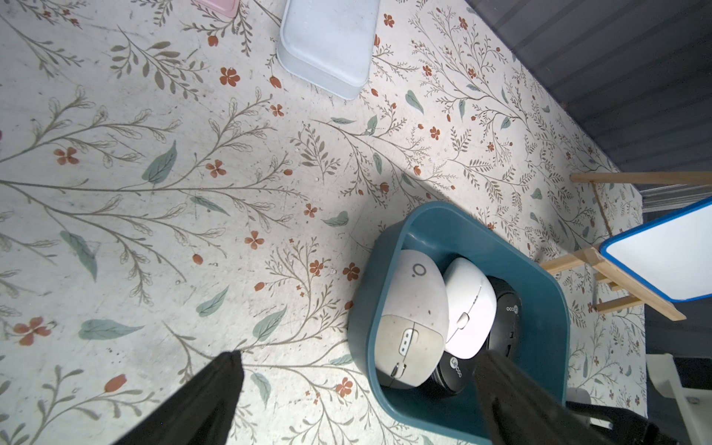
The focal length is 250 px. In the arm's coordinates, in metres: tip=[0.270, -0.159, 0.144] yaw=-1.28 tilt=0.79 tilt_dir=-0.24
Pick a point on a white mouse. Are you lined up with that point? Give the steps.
White mouse: pixel (414, 323)
Spot straight below the gripper: (285, 314)
Offset right in the image: about 0.081 m
Offset up in the image: about -0.003 m
Image right, in the arm's axes = (cos(yaw), sin(yaw)) = (cos(-1.28), sin(-1.28)) = (0.287, -0.958)
Image up, in the arm's axes = (-sin(yaw), cos(yaw)) = (0.958, 0.287)
Move = offset right * image right + offset up * image up = 0.081 * (0.287, -0.958) + (-0.003) * (0.958, 0.287) = (0.020, -0.078) m
Goal = tip + move = (0.270, -0.159) + (0.020, -0.078) = (0.290, -0.237) m
Distance to move = sqrt(0.020^2 + (-0.078)^2) = 0.081 m
Lined up (within 0.02 m)? 0.081 >= 0.02, so no
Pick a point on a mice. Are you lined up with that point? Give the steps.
Mice: pixel (503, 342)
Spot straight below the gripper: (285, 314)
Offset right in the image: about 0.239 m
Offset up in the image: about -0.042 m
Image right, in the arm's axes = (cos(yaw), sin(yaw)) = (cos(-1.28), sin(-1.28)) = (0.287, -0.958)
Image up, in the arm's axes = (-sin(yaw), cos(yaw)) = (0.958, 0.287)
Move = offset right * image right + offset up * image up = 0.239 * (0.287, -0.958) + (-0.042) * (0.958, 0.287) = (0.028, -0.241) m
Goal = tip + move = (0.270, -0.159) + (0.028, -0.241) = (0.298, -0.400) m
Distance to move = sqrt(0.028^2 + (-0.241)^2) = 0.243 m
Lined up (within 0.02 m)? 0.243 >= 0.02, so no
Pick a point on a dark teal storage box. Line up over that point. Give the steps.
Dark teal storage box: pixel (438, 230)
Spot straight below the gripper: (285, 314)
Offset right in the image: about 0.148 m
Offset up in the image: about 0.072 m
Image right, in the arm's axes = (cos(yaw), sin(yaw)) = (cos(-1.28), sin(-1.28)) = (0.287, -0.958)
Image up, in the arm's axes = (-sin(yaw), cos(yaw)) = (0.958, 0.287)
Move = offset right * image right + offset up * image up = 0.148 * (0.287, -0.958) + 0.072 * (0.958, 0.287) = (0.111, -0.121) m
Goal = tip + move = (0.270, -0.159) + (0.111, -0.121) = (0.381, -0.280) m
Distance to move = sqrt(0.111^2 + (-0.121)^2) = 0.164 m
Lined up before the move (within 0.02 m)? 0.164 >= 0.02, so no
